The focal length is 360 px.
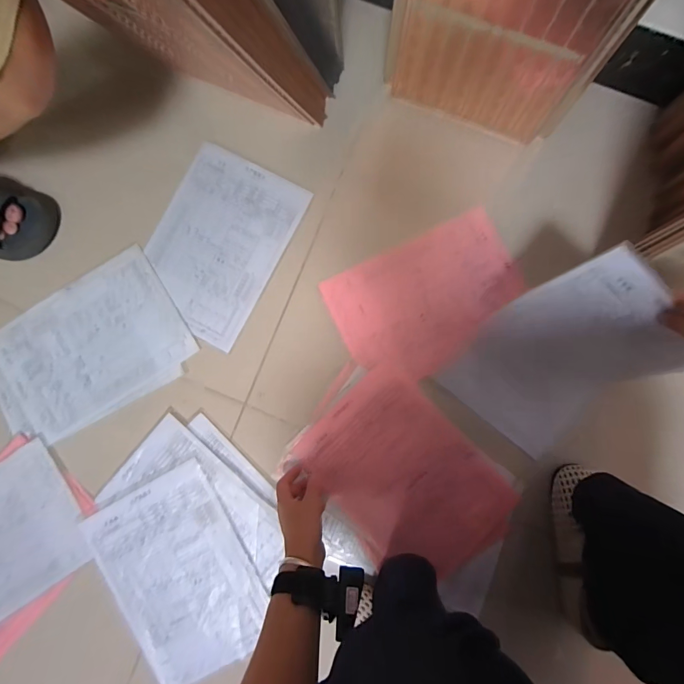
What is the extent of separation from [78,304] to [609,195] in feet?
2.866

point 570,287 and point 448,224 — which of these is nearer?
point 570,287

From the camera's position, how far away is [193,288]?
58.6 cm

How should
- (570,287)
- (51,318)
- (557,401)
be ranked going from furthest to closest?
(51,318) → (557,401) → (570,287)

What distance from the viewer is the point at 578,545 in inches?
19.07

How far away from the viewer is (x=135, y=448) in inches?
22.69

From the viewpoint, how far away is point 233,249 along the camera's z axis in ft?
1.936

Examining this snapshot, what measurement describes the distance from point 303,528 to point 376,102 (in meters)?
0.646

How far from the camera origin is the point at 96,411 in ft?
1.912

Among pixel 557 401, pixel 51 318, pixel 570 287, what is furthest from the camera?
pixel 51 318

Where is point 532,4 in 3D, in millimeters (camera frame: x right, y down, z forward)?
(218, -387, 413)

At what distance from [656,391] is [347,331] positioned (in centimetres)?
47.1

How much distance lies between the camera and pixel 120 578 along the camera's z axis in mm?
550

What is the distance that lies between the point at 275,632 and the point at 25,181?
0.978 m

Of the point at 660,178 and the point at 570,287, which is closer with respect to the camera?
the point at 570,287

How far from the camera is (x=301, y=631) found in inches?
14.42

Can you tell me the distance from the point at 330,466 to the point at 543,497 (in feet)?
1.068

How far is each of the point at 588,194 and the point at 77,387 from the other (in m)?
0.870

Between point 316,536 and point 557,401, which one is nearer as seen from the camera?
point 316,536

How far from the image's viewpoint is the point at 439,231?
575 millimetres

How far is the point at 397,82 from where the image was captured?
22.68 inches

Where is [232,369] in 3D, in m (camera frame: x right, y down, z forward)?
(-0.174, 0.043, 0.575)

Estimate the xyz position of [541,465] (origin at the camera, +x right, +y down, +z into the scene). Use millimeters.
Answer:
(303, 187, 548)
